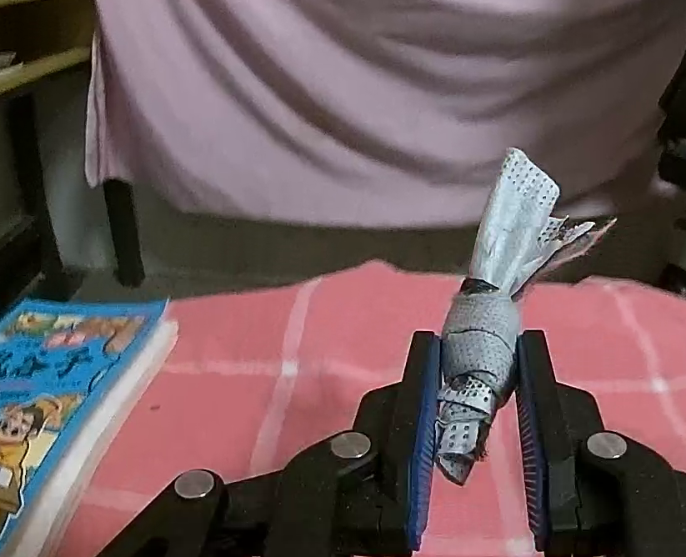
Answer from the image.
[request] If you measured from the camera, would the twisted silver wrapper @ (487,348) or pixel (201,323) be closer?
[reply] twisted silver wrapper @ (487,348)
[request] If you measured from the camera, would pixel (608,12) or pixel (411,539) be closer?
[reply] pixel (411,539)
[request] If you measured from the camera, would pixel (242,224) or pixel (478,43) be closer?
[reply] pixel (478,43)
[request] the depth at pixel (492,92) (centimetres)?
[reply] 89.0
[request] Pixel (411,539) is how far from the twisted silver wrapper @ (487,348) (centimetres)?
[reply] 5.2
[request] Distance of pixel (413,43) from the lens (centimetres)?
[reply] 84.7
